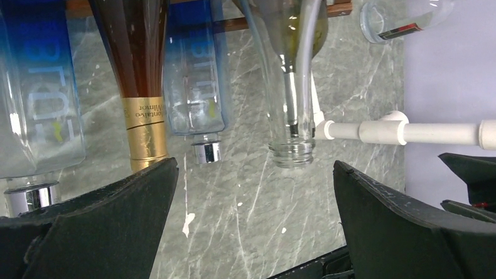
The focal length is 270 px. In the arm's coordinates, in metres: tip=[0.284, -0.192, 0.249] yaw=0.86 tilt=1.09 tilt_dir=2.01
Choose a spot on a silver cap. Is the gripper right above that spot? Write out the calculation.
Silver cap: at (208, 153)
Spot straight below the gripper: (142, 155)
Error right in the image ≈ 0.046 m
Error up in the image ≈ 0.004 m
Image right, in the arm's axes = (cos(yaw), sin(yaw)) = (cos(0.86), sin(0.86)) = (0.652, 0.758)
Image up, in the arm's axes = (-sin(yaw), cos(yaw)) = (-0.758, 0.652)
Move = error right × image right + error up × image up = 0.046 × (0.652, 0.758) + 0.004 × (-0.758, 0.652) = (0.027, 0.037) m
New position = tip + move = (0.284, -0.192) + (0.027, 0.037) = (0.311, -0.155) m
Length of the move = √(0.027² + 0.037²) = 0.046 m
Lined up (within 0.02 m)? 0.046 ≥ 0.02, so no
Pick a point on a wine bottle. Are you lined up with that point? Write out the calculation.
Wine bottle: at (128, 2)
Spot straight below the gripper: (142, 155)
Error right in the image ≈ -0.052 m
Error up in the image ≈ 0.108 m
Image right, in the arm's axes = (cos(yaw), sin(yaw)) = (cos(0.86), sin(0.86)) = (0.652, 0.758)
Image up, in the arm's axes = (-sin(yaw), cos(yaw)) = (-0.758, 0.652)
Move = error right × image right + error up × image up = -0.052 × (0.652, 0.758) + 0.108 × (-0.758, 0.652) = (-0.116, 0.031) m
New position = tip + move = (0.284, -0.192) + (-0.116, 0.031) = (0.168, -0.161) m
Length of the move = √((-0.116)² + 0.031²) = 0.120 m
Lined up (within 0.02 m)? 0.120 ≥ 0.02, so no
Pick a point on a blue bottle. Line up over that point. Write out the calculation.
Blue bottle: at (41, 134)
Spot straight below the gripper: (142, 155)
Error right in the image ≈ -0.096 m
Error up in the image ≈ 0.019 m
Image right, in the arm's axes = (cos(yaw), sin(yaw)) = (cos(0.86), sin(0.86)) = (0.652, 0.758)
Image up, in the arm's axes = (-sin(yaw), cos(yaw)) = (-0.758, 0.652)
Move = error right × image right + error up × image up = -0.096 × (0.652, 0.758) + 0.019 × (-0.758, 0.652) = (-0.077, -0.060) m
New position = tip + move = (0.284, -0.192) + (-0.077, -0.060) = (0.207, -0.252) m
Length of the move = √((-0.077)² + (-0.060)²) = 0.098 m
Lined up before moving (within 0.02 m)? 0.098 ≥ 0.02, so no
